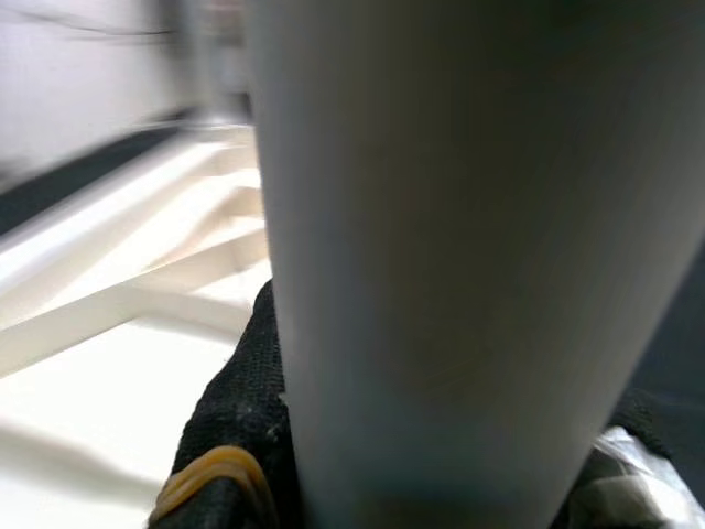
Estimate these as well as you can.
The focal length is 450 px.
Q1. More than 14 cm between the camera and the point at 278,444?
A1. no

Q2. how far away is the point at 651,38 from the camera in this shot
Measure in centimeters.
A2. Approximately 3.9 cm.

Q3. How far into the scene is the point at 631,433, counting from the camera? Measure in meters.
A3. Somewhere near 0.068 m.

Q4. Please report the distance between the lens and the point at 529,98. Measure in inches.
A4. Depth: 1.6 in.

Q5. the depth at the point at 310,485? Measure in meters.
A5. Roughly 0.066 m.

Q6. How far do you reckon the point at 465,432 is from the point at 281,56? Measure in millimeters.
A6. approx 53 mm

